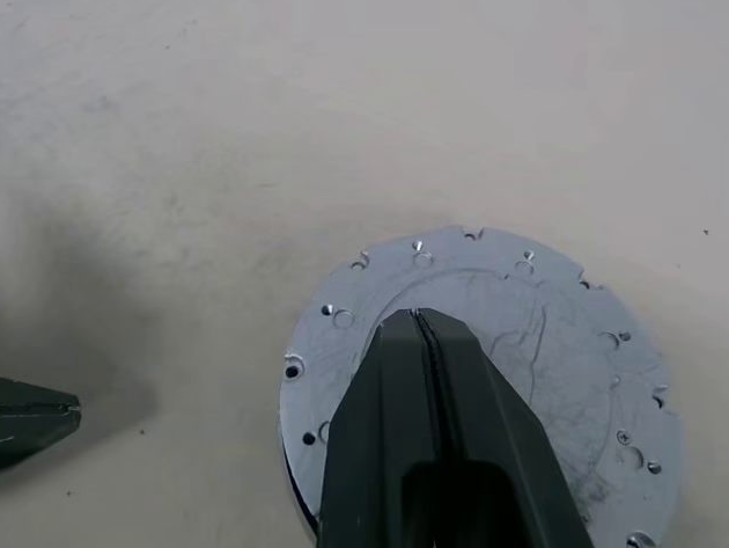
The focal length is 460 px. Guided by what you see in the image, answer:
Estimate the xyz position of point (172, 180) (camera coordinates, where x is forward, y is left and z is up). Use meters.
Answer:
(0.180, 0.075, 0.037)

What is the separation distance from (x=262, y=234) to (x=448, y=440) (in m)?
0.121

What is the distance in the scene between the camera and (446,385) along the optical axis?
0.066m

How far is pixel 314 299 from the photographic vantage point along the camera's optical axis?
0.106 m

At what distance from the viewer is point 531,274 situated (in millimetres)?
109

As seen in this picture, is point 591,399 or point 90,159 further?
point 90,159

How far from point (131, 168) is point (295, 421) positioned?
0.468 feet

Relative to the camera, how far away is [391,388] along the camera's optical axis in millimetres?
65

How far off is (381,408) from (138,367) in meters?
0.104

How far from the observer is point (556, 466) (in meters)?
0.060

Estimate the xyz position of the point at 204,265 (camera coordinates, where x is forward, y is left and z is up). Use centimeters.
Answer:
(15.9, 5.5, 0.3)

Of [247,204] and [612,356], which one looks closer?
[612,356]

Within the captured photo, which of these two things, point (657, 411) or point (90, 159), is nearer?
point (657, 411)

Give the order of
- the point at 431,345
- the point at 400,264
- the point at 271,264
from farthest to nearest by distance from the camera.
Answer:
the point at 271,264, the point at 400,264, the point at 431,345

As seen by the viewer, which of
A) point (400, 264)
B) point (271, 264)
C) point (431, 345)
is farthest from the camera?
point (271, 264)

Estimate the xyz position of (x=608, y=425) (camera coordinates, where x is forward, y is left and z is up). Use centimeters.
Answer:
(9.0, -4.8, -3.0)

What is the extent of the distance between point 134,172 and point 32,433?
107 millimetres

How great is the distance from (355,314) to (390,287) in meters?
0.011

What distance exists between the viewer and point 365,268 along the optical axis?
0.110 metres

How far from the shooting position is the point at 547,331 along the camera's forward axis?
0.100 m

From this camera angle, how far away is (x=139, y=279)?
0.156 meters

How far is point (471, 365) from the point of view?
0.232 feet

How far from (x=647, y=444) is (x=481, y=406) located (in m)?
0.049
